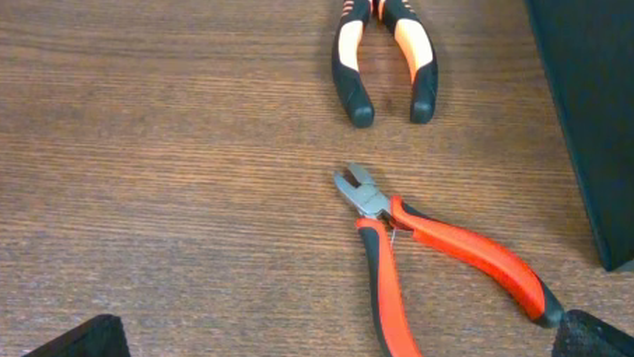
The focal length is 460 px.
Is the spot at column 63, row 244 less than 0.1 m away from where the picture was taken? no
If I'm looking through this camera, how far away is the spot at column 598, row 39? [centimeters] about 19.3 cm
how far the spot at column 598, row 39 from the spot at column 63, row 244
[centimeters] about 25.6 cm
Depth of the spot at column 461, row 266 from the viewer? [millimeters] about 193 mm
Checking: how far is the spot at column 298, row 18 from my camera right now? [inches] about 10.8 in
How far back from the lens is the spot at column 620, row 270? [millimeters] about 186 mm
